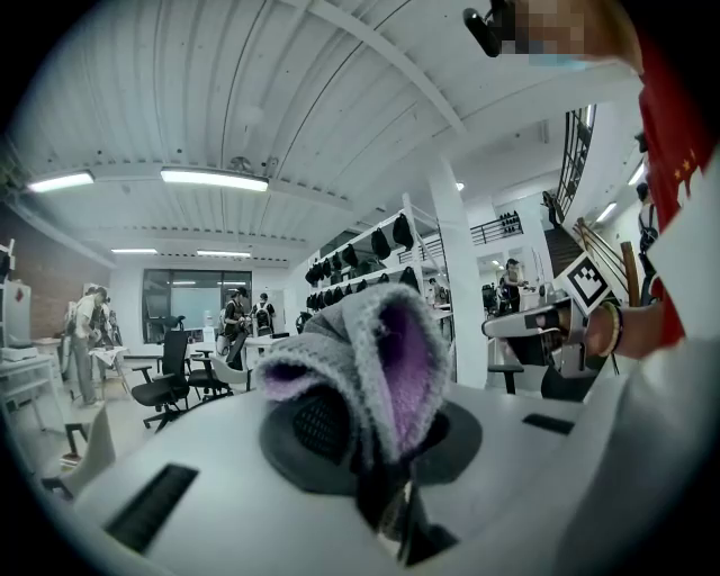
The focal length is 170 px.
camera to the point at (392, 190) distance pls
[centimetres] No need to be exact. 226 centimetres
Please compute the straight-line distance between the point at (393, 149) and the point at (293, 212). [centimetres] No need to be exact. 200 centimetres
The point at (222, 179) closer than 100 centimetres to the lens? no
